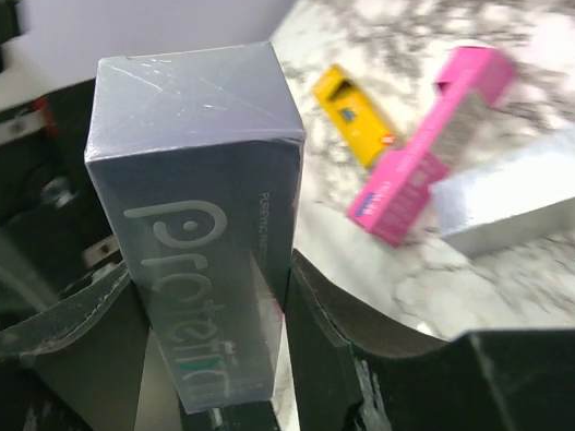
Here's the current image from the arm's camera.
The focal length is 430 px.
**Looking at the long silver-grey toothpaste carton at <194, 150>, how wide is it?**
Roughly 4.2 cm.

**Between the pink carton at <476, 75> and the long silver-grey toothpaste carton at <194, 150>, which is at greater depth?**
The pink carton is further away.

